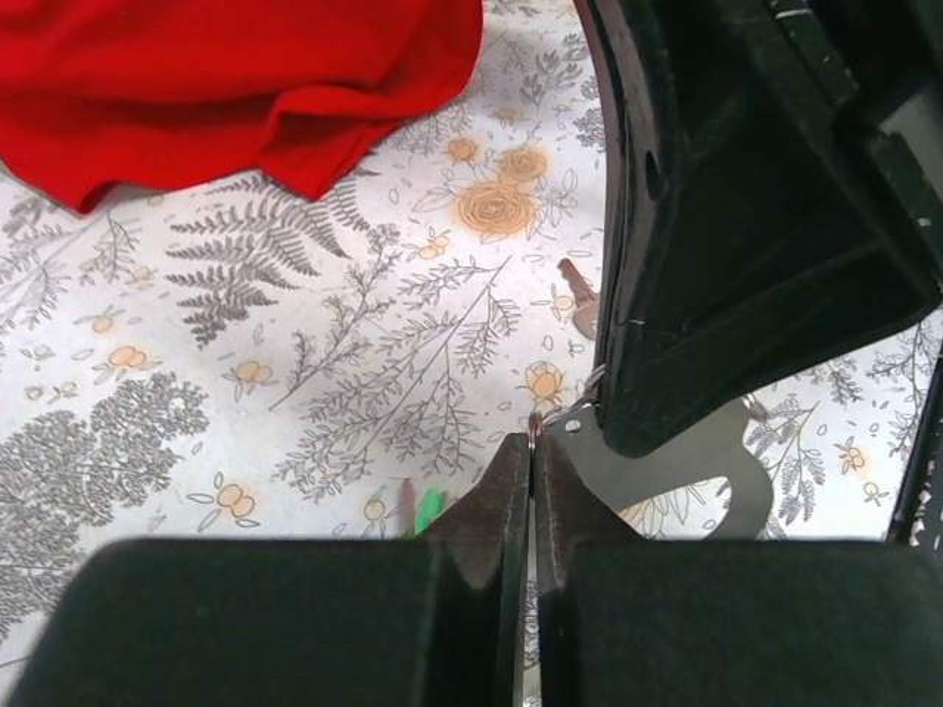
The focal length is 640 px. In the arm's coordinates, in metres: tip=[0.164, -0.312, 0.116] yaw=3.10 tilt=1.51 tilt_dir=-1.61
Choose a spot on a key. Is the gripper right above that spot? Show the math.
Key: pixel (582, 295)
Going straight down, the gripper lands at: (529, 581)
Error right in the image ≈ 0.023 m
Error up in the image ≈ 0.141 m
Image right, in the arm's axes = (cos(yaw), sin(yaw)) = (cos(3.10), sin(3.10)) = (-0.999, 0.042)
Image up, in the arm's axes = (-sin(yaw), cos(yaw)) = (-0.042, -0.999)
Move = error right * image right + error up * image up = 0.023 * (-0.999, 0.042) + 0.141 * (-0.042, -0.999) = (-0.029, -0.140) m
Goal = tip + move = (0.164, -0.312) + (-0.029, -0.140) = (0.135, -0.452) m
Length of the move = sqrt((-0.029)^2 + (-0.140)^2) = 0.143 m
Lined up (within 0.02 m)? 0.143 >= 0.02, so no
